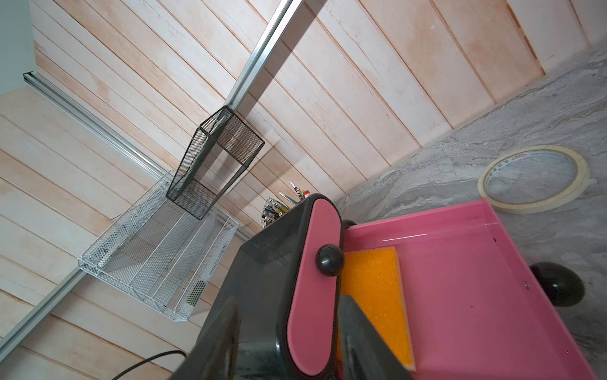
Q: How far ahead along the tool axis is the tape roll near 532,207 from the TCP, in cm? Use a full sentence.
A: The tape roll near 532,207 lies ahead of the gripper tips, along the gripper axis, by 14.4 cm.
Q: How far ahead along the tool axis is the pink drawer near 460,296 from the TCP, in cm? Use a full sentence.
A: The pink drawer near 460,296 lies ahead of the gripper tips, along the gripper axis, by 8.2 cm.
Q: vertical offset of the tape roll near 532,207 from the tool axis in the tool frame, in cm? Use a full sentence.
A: In the end effector's frame, the vertical correction needed to align with the tape roll near 532,207 is 3.8 cm down.
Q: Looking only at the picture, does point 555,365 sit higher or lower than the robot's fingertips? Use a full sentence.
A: In the picture, point 555,365 appears lower than the robot's fingertips.
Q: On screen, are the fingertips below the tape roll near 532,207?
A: Yes.
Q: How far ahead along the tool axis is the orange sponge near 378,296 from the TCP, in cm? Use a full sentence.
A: The orange sponge near 378,296 lies ahead of the gripper tips, along the gripper axis, by 9.9 cm.
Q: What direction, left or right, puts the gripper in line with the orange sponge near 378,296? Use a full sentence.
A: Compared with the jaws, the orange sponge near 378,296 is off to the right.
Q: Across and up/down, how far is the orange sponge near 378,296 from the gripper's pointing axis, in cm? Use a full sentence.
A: The alignment correction needed for the orange sponge near 378,296 in gripper coordinates is 9.5 cm right and 11.8 cm down.
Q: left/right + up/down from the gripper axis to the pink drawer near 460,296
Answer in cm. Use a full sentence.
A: The alignment correction needed for the pink drawer near 460,296 in the gripper's frame is 16.7 cm right and 9.6 cm down.
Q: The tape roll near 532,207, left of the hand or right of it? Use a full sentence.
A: To grasp the tape roll near 532,207, the jaws have to slide right.
